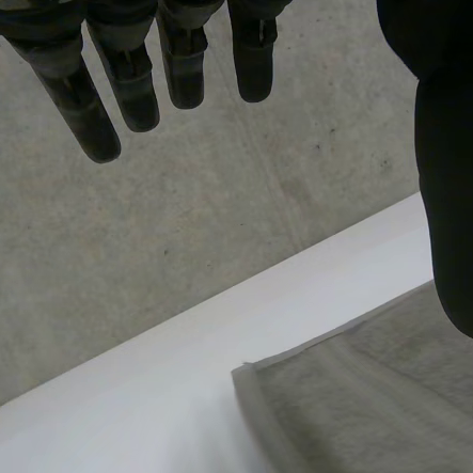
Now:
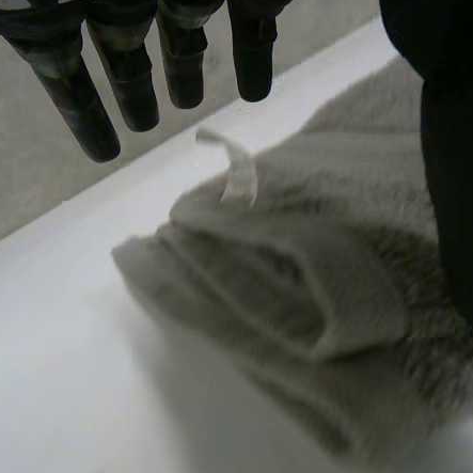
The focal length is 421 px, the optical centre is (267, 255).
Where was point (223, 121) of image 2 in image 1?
[393, 218]
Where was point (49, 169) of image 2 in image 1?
[249, 247]
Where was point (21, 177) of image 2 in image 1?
[228, 252]
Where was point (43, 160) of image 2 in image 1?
[246, 240]
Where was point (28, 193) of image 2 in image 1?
[230, 265]
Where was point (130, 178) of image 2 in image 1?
[314, 261]
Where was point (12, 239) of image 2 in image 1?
[216, 301]
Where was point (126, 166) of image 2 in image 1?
[307, 249]
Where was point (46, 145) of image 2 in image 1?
[250, 229]
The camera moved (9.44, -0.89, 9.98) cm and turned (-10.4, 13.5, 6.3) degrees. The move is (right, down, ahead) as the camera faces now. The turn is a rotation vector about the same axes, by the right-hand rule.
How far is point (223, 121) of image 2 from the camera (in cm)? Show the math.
In image 1: (393, 218)
Lens distortion: small
Without the rotation = (393, 218) rotated by (10.4, -13.5, -6.3) degrees = (284, 133)
Disparity in x = 284 − 223 = 61 px
Pixels from centre = 284 − 267 = 17 px
Depth = (focal length × move right − pixels from centre × move ahead) ÷ disparity = (421 × 9.44 − 17 × 9.98) ÷ 61 = (3974.24 − 169.66) ÷ 61 = 3804.58 ÷ 61 = 62.4 cm
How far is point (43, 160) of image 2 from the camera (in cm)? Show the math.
In image 1: (246, 240)
Lens distortion: small
Without the rotation = (246, 240) rotated by (10.4, -13.5, -6.3) degrees = (136, 168)
Disparity in x = 136 − 43 = 93 px
Pixels from centre = 136 − 267 = -131 px
Depth = (focal length × move right − pixels from centre × move ahead) ÷ disparity = (421 × 9.44 − (-131) × 9.98) ÷ 93 = (3974.24 − (-1307.38)) ÷ 93 = 5281.62 ÷ 93 = 56.8 cm
